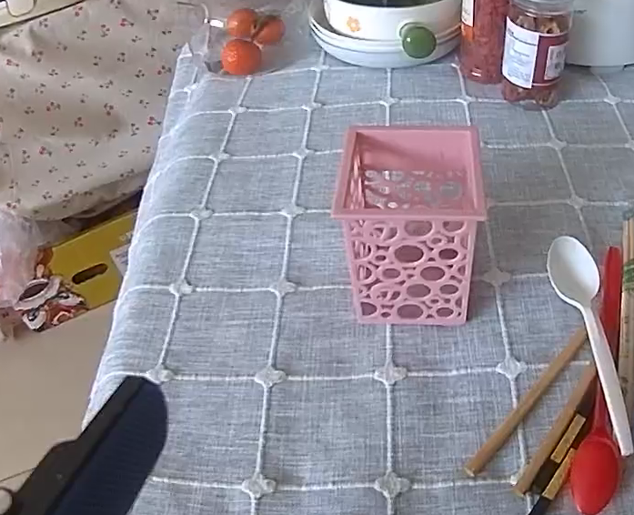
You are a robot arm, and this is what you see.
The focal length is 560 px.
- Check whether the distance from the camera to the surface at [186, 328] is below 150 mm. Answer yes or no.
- no
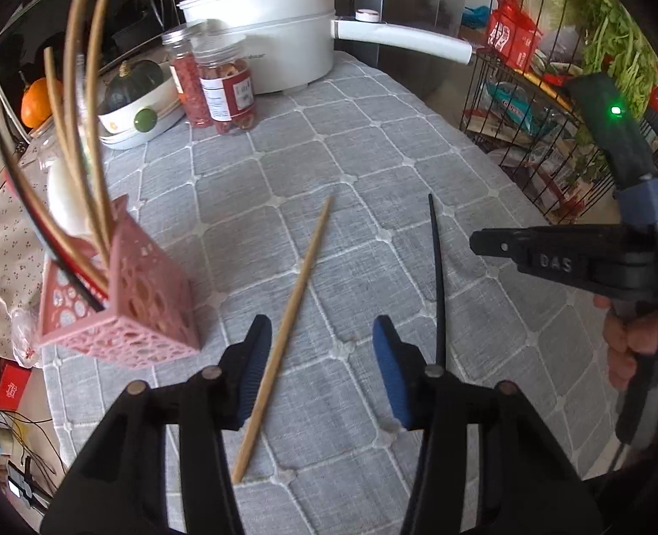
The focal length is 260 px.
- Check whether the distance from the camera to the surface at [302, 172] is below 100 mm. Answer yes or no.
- no
